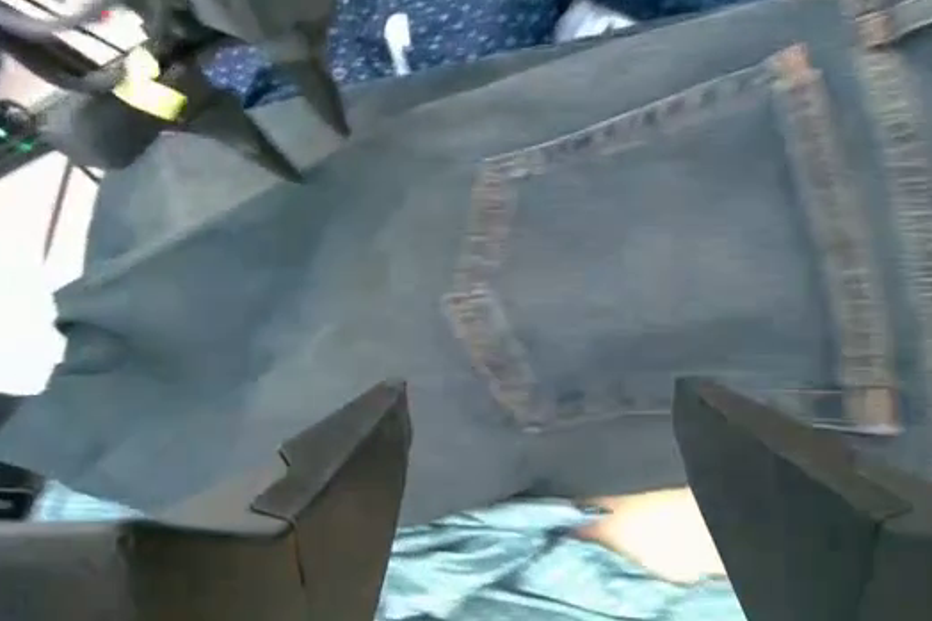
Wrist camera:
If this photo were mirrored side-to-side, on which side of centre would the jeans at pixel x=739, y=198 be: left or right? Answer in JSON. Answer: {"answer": "left"}
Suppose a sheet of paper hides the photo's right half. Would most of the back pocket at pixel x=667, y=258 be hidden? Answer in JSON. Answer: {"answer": "yes"}
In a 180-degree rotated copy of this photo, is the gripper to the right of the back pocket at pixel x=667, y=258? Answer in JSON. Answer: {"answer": "yes"}
